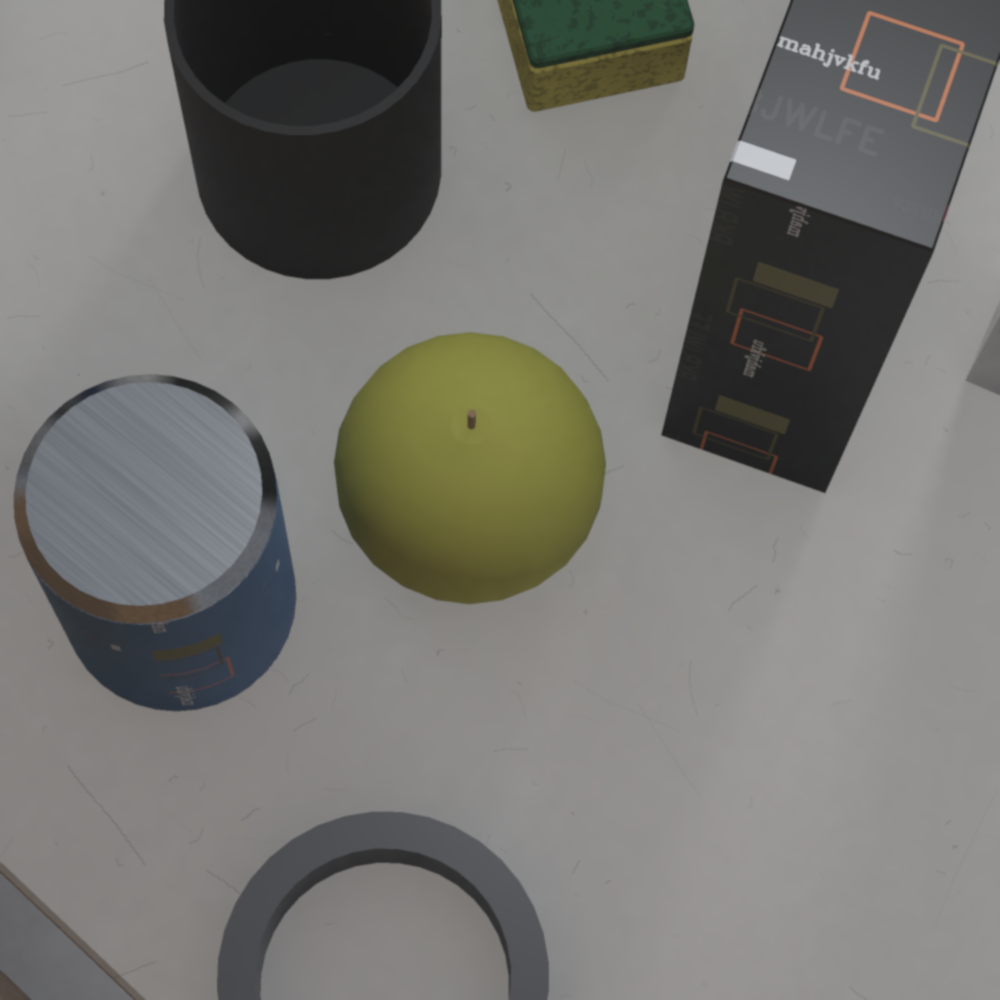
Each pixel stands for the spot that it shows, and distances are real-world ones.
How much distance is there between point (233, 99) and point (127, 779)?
23.7 cm

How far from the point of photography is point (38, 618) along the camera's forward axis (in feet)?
2.677

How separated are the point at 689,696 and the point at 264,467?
0.173m

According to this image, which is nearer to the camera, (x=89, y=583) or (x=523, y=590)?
(x=89, y=583)

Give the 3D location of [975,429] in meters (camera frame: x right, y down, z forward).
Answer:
(0.157, -0.023, 0.844)

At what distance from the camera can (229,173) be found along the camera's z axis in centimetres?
79.6

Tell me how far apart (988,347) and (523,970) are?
0.248m

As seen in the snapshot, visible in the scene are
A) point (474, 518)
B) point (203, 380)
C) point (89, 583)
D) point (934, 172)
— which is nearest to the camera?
point (934, 172)

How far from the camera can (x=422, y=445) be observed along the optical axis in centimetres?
75.7

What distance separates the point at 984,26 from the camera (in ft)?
2.205

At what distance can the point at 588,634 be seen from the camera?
2.685 ft

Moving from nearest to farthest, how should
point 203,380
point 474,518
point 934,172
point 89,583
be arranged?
point 934,172, point 89,583, point 474,518, point 203,380

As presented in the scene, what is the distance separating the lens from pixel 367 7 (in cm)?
83.5

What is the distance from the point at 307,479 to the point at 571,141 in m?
0.151

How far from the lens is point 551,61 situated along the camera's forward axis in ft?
2.765

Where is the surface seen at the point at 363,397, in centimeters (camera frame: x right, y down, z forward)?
(-4.2, -3.1, 77.9)

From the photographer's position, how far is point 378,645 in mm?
816

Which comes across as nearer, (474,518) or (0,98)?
(474,518)

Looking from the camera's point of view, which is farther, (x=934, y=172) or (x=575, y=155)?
(x=575, y=155)

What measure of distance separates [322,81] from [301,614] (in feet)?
0.618

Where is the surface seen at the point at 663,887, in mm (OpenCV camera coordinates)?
(51, 120, 793)

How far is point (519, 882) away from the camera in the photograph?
768 mm

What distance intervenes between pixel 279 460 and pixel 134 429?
119 mm
